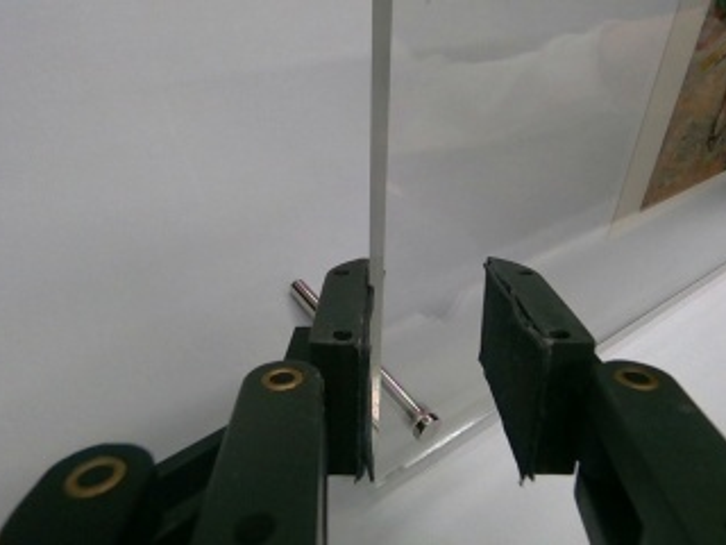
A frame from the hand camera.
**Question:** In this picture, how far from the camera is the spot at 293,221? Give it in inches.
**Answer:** 7.4 in

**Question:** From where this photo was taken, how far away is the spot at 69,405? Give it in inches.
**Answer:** 5.2 in

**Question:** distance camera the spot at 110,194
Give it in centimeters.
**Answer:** 17.8 cm

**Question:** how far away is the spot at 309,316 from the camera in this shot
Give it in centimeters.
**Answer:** 16.2 cm

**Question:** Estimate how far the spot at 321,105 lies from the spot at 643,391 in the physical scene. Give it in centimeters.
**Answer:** 20.5 cm

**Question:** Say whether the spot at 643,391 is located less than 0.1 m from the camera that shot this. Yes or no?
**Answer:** yes

